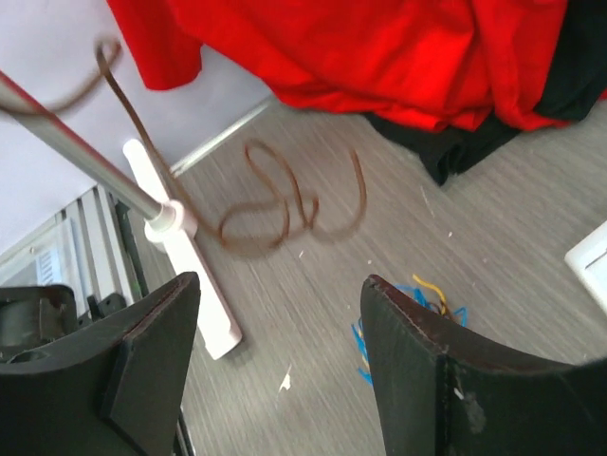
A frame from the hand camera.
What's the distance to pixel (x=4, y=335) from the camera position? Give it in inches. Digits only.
11.2

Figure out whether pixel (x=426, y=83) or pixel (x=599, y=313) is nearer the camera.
pixel (x=599, y=313)

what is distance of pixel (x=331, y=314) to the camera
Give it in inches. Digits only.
14.3

